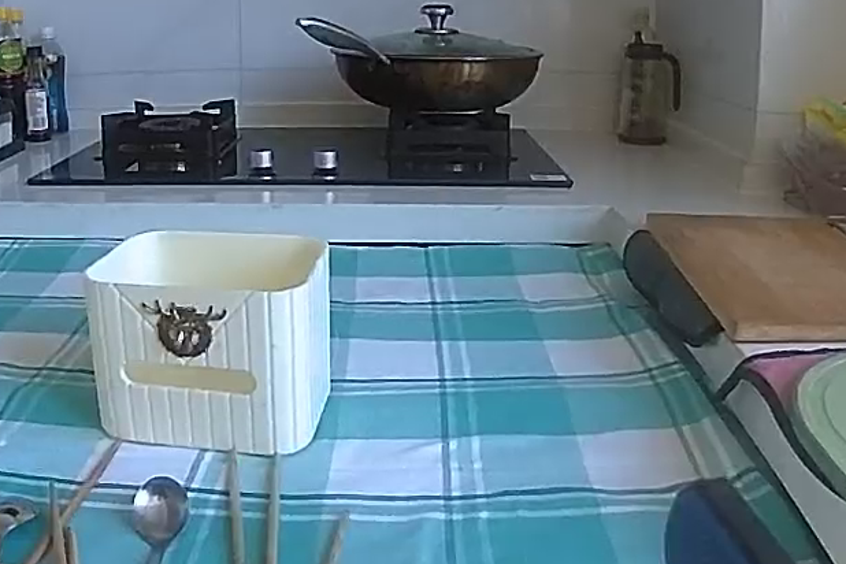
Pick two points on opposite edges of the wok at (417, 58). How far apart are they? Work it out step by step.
True size ≈ 29.7 cm
Edge pixels: (336, 58), (540, 58)
Apparent size = 540 − 336 = 204 px
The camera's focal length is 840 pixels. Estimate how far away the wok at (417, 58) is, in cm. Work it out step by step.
Distance = focal length × true size ÷ apparent size = 840 × 29.7 ÷ 204 = 122.3 cm
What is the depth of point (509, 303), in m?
0.842
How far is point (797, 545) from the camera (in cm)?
42.1
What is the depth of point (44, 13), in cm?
155.8
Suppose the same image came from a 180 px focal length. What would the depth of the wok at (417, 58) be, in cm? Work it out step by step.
Distance = focal length × true size ÷ apparent size = 180 × 29.7 ÷ 204 = 26.2 cm
